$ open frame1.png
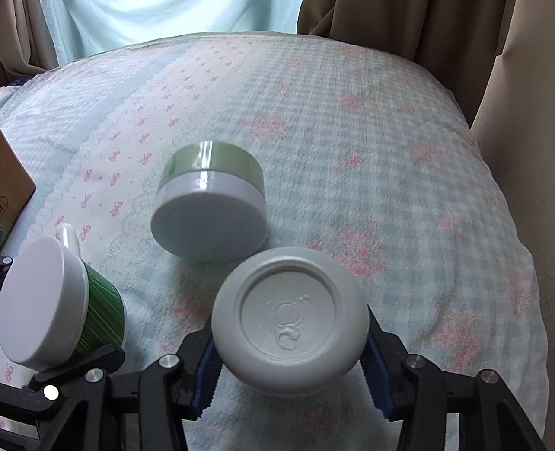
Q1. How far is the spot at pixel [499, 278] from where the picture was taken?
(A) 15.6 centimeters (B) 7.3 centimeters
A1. A

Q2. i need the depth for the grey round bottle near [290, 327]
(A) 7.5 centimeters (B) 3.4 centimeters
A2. A

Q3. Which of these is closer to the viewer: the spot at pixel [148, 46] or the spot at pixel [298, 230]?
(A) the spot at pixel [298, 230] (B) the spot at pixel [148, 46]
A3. A

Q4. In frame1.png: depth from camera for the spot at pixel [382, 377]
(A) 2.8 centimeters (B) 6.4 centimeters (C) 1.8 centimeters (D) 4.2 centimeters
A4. B

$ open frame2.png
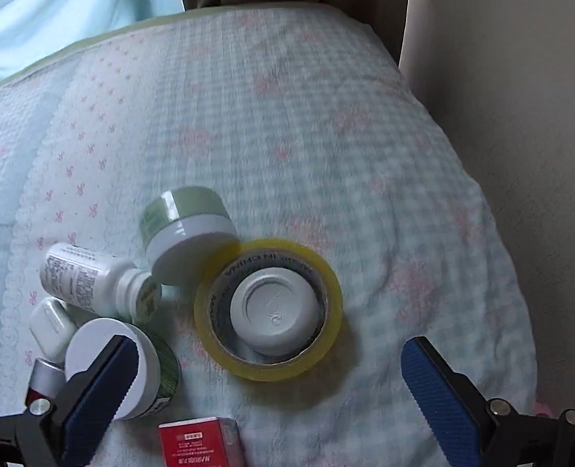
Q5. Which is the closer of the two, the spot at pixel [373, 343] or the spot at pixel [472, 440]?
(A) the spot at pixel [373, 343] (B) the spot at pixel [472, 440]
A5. B

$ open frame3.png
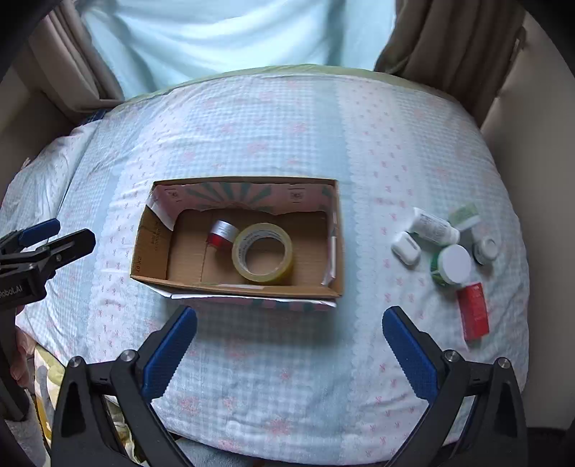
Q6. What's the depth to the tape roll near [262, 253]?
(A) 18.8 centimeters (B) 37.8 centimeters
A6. B

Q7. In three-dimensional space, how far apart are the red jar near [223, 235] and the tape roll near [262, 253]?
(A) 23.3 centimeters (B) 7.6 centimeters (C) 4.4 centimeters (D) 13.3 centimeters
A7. B

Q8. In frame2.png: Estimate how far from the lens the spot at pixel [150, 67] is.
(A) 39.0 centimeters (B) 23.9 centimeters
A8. A

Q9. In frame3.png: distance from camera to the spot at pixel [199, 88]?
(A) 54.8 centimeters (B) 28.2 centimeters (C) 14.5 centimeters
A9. A

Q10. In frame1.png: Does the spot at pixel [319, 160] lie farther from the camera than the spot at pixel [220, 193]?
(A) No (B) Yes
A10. B

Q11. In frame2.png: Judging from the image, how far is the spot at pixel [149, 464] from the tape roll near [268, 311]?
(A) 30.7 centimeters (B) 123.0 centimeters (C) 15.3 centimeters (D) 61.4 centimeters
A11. C

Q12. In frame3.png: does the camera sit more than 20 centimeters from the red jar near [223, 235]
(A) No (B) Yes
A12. B

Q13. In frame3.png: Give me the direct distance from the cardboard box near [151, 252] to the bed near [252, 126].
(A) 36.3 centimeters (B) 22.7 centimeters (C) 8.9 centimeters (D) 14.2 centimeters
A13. A

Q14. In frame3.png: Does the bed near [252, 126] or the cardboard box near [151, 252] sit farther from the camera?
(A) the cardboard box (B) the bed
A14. B

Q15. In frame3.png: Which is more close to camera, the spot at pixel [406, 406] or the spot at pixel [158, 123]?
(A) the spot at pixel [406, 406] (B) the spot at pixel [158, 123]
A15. A

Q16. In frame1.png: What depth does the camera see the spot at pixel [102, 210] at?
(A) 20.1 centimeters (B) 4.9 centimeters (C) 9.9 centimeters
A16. A

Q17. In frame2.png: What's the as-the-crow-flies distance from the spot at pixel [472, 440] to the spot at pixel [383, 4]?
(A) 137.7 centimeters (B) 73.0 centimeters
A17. B

